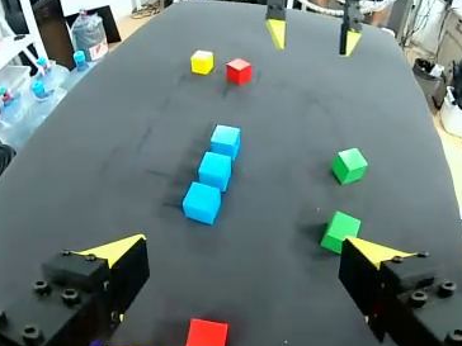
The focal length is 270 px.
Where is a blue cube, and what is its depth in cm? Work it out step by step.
Pixel: (201, 203)
Opposite edges: (196, 219), (207, 185)
Span in the image = sqrt((207 - 196)^2 + (219 - 185)^2) = 36 px
Physical span: about 3.7 cm
Distance from the camera = focal length * physical span / span in the image = 270 * 3.7 / 36 = 27.8 cm
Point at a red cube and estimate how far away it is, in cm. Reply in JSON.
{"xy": [207, 333], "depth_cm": 17.5}
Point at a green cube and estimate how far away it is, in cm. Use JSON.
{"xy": [342, 226], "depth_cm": 24.5}
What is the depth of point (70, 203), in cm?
27.9
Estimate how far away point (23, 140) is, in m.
0.953
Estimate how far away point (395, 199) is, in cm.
29.9
